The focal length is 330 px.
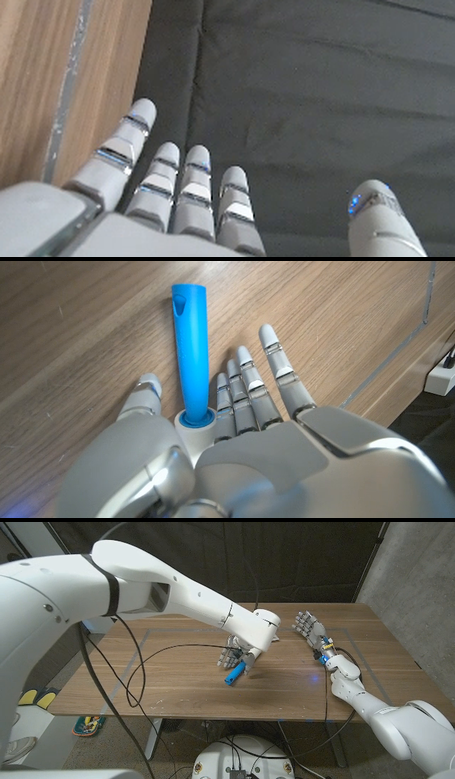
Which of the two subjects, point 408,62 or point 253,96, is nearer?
point 253,96

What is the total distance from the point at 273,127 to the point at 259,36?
0.133 metres

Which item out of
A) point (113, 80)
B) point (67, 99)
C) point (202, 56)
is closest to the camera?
point (67, 99)

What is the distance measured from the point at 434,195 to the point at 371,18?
293mm

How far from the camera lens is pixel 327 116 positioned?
0.538 meters

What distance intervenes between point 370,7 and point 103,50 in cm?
47.1

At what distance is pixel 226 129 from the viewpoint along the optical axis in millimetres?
504

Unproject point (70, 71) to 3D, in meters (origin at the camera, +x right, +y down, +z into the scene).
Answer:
(-0.100, -0.033, 0.217)

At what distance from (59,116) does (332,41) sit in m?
0.461

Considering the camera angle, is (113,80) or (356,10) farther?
(356,10)

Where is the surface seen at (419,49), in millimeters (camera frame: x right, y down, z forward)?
(330, -123, 589)

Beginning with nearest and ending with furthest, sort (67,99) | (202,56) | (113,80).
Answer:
1. (67,99)
2. (113,80)
3. (202,56)

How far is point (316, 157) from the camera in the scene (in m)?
0.525

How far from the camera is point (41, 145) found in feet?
0.622

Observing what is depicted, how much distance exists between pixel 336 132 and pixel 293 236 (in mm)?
168

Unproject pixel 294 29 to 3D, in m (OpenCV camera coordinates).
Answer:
(0.107, -0.144, 0.550)

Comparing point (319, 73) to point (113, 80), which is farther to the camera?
point (319, 73)

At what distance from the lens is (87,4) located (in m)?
0.233

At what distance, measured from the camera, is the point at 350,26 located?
1.871 feet

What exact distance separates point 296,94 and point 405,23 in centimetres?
23.7

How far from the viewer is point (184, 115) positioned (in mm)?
496

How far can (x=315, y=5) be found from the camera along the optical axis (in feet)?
1.852

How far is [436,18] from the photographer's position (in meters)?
0.605
